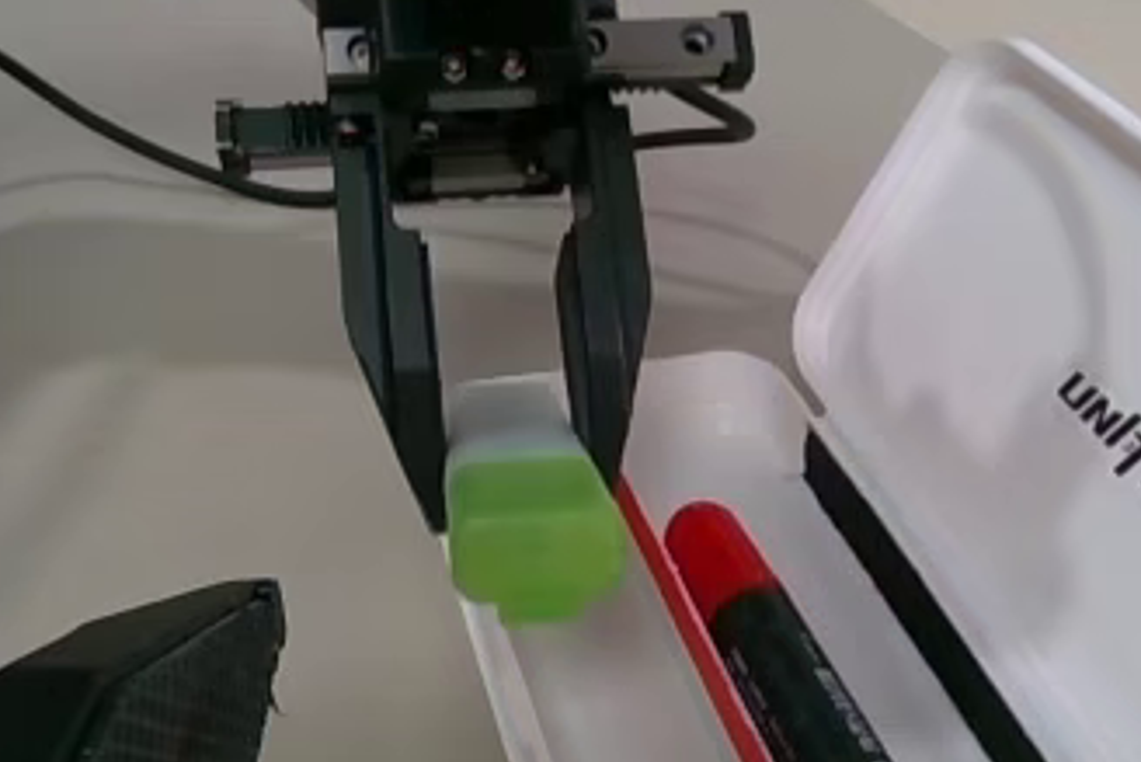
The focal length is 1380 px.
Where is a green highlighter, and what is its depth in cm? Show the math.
Pixel: (540, 544)
Edge pixels: (450, 507), (610, 497)
Apparent size = √((610 - 450)² + (507 - 497)²) = 160 px
Physical size ≈ 2.5 cm
Depth = focal length × physical size / apparent size = 1380 × 2.5 / 160 = 21.6 cm
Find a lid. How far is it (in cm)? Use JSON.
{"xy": [1097, 381], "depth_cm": 24.6}
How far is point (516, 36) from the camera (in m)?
0.232
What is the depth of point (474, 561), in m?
0.212
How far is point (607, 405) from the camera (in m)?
0.246
